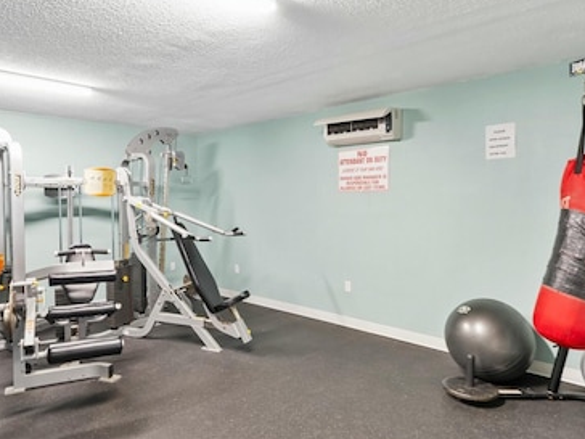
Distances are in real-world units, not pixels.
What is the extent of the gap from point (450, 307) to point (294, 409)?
1.68m

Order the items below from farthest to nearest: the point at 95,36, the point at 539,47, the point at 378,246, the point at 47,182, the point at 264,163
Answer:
the point at 264,163 > the point at 378,246 > the point at 47,182 > the point at 539,47 > the point at 95,36

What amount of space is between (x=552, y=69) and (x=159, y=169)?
437 centimetres

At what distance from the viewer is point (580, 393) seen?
9.31 feet

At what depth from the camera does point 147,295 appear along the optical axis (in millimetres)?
4091

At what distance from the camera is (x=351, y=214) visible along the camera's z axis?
4.12 m

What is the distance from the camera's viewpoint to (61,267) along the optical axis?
110 inches

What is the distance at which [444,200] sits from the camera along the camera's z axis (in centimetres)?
353

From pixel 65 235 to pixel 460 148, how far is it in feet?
13.0

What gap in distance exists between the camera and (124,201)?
3715 millimetres

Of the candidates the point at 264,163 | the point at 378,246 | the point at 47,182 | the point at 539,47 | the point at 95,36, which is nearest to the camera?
the point at 95,36

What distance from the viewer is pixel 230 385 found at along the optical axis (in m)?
2.78

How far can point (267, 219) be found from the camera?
4883 mm

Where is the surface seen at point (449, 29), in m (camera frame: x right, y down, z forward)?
(0.85, -1.06, 2.38)

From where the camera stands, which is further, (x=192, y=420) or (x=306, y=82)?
(x=306, y=82)

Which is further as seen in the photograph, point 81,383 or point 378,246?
point 378,246

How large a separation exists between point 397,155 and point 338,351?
1757 mm

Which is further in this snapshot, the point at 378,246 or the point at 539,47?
the point at 378,246

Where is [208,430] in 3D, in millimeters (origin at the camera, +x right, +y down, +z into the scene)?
(-463, 1114, 2216)

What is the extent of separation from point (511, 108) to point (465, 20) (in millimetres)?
1170

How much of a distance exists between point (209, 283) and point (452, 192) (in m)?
2.15

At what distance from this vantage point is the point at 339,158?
4.16 metres

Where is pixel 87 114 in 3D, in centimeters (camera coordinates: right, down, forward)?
(-219, -111, 417)
